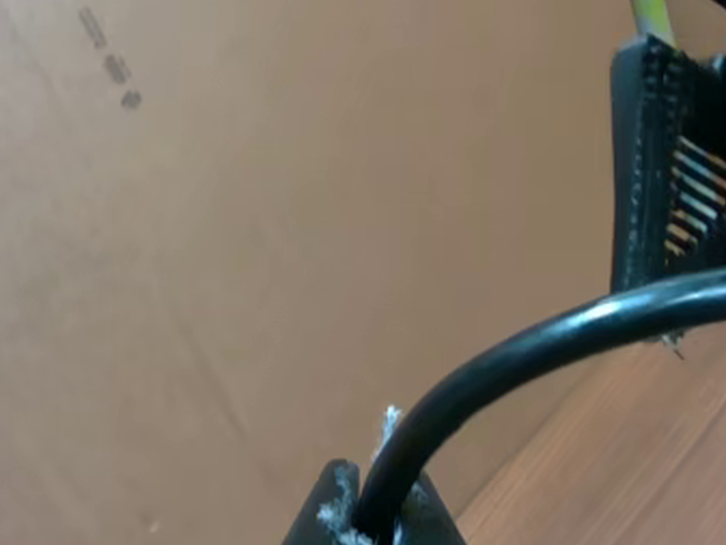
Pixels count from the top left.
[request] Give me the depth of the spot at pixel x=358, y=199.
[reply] 653 millimetres
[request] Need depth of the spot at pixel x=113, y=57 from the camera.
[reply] 518 millimetres
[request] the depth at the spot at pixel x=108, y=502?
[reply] 545 millimetres
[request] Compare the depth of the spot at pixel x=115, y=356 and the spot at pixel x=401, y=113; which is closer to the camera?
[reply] the spot at pixel x=115, y=356
